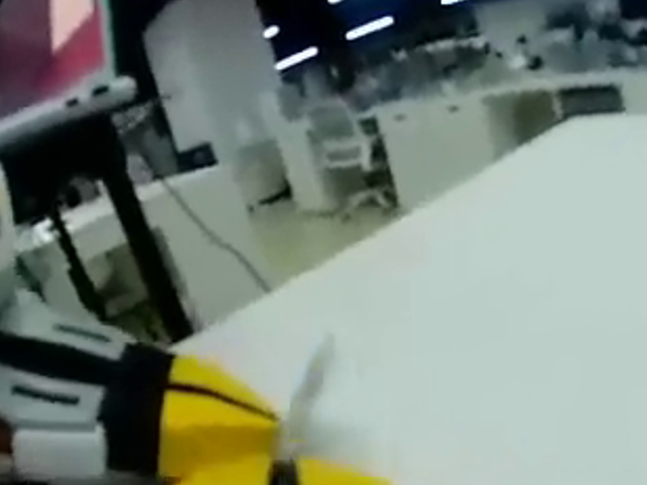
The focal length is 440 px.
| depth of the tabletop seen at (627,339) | 6.3 in. |
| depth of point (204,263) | 71.2 in. |
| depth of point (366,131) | 121.1 in. |
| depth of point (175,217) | 67.4 in. |
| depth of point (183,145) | 174.4 in. |
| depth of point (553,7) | 157.7 in. |
